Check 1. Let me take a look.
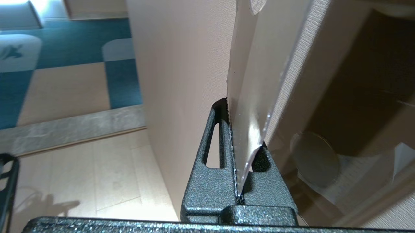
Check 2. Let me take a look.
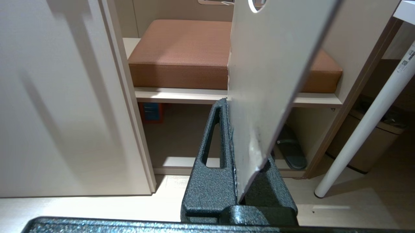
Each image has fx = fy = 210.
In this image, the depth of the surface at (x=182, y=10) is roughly 935 mm.
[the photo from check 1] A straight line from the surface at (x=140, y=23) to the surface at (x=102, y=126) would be 861 mm long.
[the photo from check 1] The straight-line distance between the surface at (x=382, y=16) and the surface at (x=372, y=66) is 19 mm.
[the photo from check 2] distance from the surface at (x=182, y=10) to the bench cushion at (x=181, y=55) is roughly 385 mm
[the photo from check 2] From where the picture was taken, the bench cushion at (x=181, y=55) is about 672 mm away.
